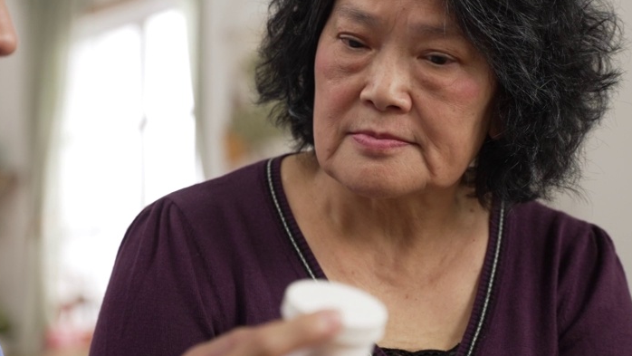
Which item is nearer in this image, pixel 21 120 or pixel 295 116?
pixel 295 116

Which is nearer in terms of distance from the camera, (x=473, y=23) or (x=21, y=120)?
(x=473, y=23)

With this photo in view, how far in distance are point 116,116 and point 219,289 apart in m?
5.12

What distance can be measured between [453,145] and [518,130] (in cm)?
16

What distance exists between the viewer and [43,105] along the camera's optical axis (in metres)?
6.68

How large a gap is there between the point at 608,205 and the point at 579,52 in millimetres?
1993

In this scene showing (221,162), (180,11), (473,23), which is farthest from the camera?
(180,11)

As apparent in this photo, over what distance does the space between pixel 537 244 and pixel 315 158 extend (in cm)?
37

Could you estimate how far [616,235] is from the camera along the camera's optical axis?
11.7ft

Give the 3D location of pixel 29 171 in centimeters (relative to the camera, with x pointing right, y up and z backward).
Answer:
(-190, 4, -687)

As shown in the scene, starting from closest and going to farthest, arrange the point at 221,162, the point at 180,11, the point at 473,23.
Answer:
the point at 473,23
the point at 221,162
the point at 180,11

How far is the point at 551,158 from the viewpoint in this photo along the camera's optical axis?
5.48 feet

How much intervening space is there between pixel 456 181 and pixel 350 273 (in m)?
0.25

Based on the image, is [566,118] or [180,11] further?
[180,11]

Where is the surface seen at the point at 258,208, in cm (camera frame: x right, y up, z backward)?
(-9, -5, -157)

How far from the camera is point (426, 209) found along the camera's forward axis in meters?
1.62

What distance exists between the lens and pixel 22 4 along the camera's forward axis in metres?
6.89

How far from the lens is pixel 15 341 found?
6.87 metres

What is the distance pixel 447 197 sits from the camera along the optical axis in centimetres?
166

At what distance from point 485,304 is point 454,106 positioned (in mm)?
296

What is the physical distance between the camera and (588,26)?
166 cm

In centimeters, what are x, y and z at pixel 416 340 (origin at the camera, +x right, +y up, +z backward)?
(14, -23, -151)

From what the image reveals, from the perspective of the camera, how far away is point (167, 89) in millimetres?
6070
